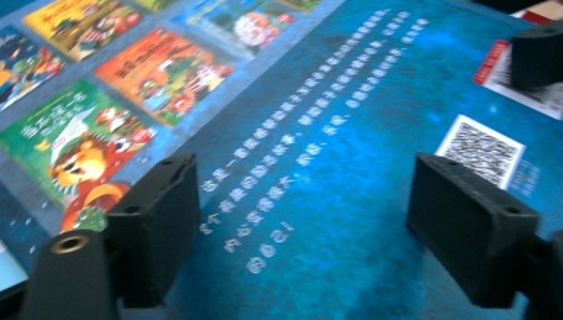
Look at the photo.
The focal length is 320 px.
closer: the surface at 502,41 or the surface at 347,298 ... surface at 347,298
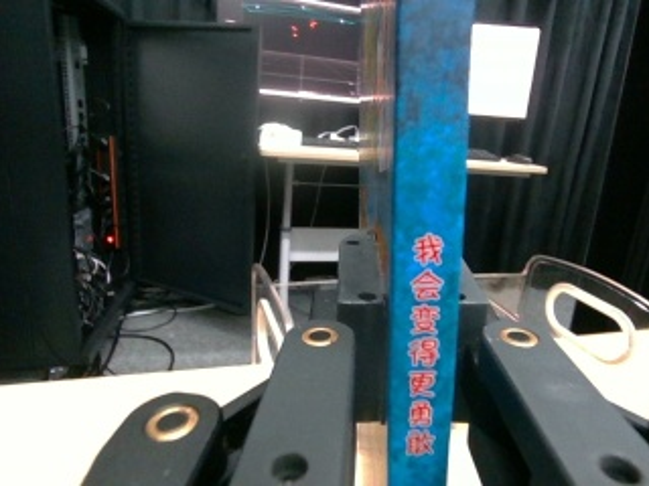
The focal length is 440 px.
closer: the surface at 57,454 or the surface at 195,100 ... surface at 57,454
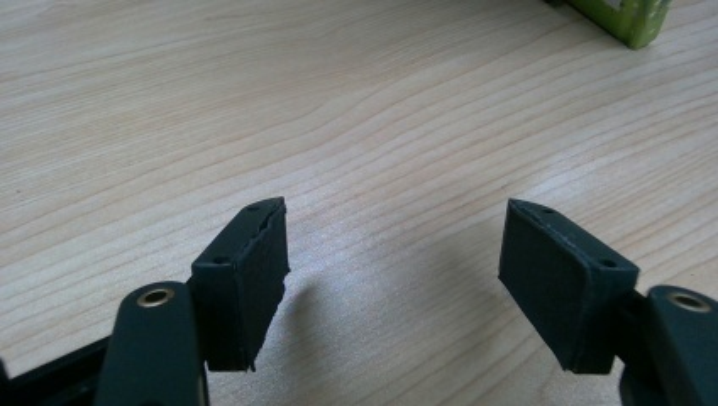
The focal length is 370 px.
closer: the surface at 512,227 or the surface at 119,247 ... surface at 512,227
